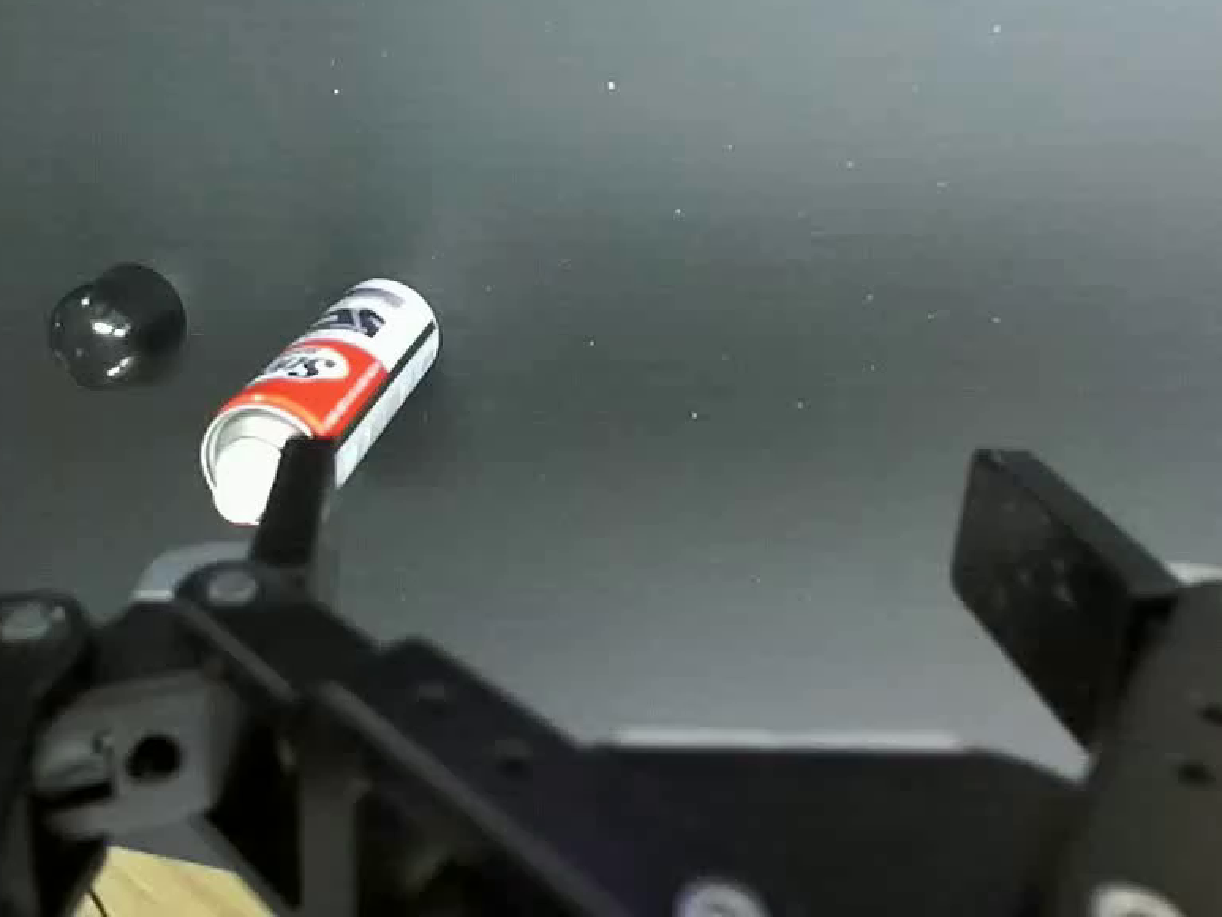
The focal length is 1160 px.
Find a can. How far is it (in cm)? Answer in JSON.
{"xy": [329, 392], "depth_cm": 43.6}
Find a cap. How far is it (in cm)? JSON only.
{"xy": [245, 460], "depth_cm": 41.3}
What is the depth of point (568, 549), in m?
0.570
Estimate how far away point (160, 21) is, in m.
0.526
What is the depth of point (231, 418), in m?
0.423
